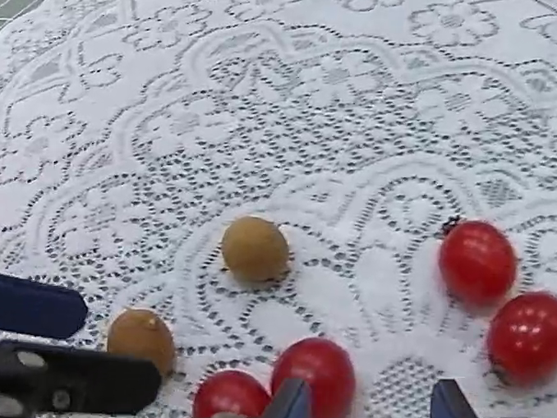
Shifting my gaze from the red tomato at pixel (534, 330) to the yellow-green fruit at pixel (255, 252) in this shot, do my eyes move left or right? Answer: Left
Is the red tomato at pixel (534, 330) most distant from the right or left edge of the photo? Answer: Left
